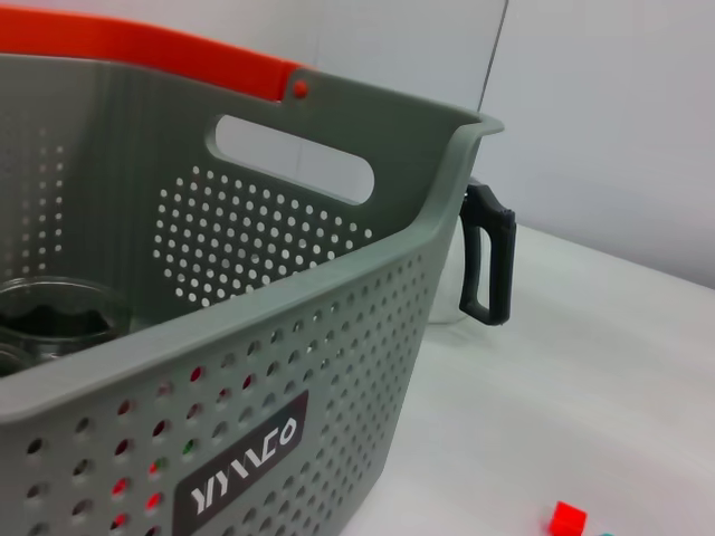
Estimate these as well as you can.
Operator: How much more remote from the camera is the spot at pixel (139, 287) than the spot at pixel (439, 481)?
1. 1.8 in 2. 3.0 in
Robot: 2
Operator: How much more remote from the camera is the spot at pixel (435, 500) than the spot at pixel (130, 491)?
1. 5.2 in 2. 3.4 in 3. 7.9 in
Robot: 3
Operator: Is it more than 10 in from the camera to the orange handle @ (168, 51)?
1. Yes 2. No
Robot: 1
